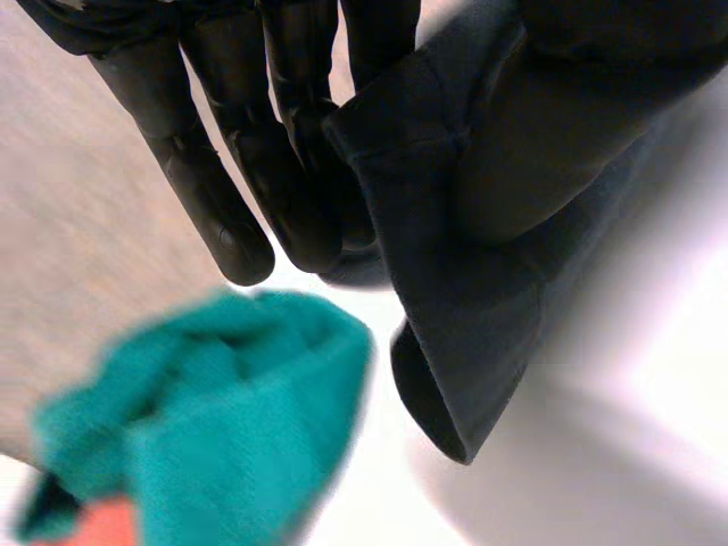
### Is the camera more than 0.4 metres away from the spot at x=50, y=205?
Yes

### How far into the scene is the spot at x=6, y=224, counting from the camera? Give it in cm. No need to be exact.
About 59 centimetres

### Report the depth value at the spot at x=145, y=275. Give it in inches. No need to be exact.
About 26 inches

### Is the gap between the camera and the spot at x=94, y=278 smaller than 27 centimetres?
No

